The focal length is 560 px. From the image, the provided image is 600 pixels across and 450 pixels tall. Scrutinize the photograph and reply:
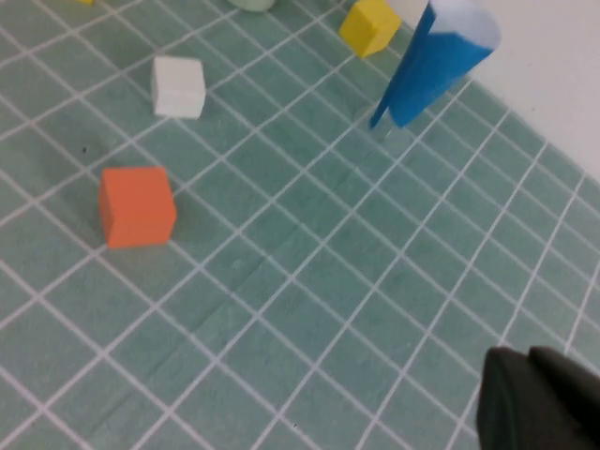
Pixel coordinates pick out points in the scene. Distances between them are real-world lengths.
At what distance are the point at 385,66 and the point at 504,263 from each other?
0.695 feet

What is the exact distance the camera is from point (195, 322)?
1.116 feet

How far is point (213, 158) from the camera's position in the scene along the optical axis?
0.41 metres

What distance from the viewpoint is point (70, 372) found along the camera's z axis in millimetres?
301

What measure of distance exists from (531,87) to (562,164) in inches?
3.21

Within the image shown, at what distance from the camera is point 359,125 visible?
0.48 m

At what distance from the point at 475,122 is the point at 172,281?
0.34m

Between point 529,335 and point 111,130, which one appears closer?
point 111,130

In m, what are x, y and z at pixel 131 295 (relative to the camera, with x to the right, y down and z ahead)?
(-0.095, 0.037, 0.334)

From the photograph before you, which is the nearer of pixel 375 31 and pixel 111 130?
pixel 111 130

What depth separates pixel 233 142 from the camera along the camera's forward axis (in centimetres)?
42.0

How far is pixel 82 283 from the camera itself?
327mm

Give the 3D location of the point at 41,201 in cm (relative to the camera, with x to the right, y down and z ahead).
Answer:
(-15.1, -1.9, 34.3)

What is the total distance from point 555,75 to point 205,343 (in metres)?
0.42

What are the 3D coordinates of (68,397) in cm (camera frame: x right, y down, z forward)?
(-11.6, 8.5, 29.5)

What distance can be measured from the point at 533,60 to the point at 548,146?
0.09 meters

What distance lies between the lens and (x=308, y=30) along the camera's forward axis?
1.687 ft

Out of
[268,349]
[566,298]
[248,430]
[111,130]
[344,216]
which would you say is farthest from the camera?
[566,298]

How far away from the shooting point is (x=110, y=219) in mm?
327

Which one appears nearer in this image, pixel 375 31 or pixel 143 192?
pixel 143 192

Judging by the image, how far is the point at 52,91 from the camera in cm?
38.3

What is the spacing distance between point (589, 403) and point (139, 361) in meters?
0.27

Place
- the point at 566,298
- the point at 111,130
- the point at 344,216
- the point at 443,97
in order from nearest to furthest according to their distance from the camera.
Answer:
the point at 111,130 < the point at 344,216 < the point at 566,298 < the point at 443,97
